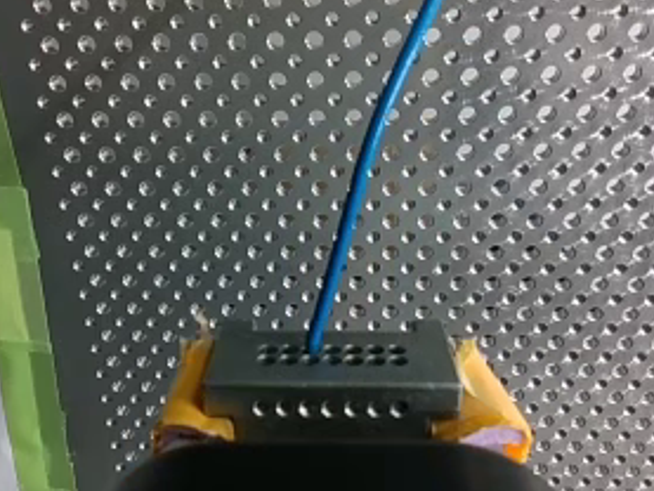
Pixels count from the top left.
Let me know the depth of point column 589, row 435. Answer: 18.1 inches.
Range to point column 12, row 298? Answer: 17.7 inches.
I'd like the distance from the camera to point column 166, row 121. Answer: 15.5 inches.
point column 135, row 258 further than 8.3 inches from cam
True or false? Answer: True.
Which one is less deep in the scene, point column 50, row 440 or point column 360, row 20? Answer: Point column 360, row 20.
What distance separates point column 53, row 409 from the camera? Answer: 19.1 inches.
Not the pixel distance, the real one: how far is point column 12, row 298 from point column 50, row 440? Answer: 4.5 inches.
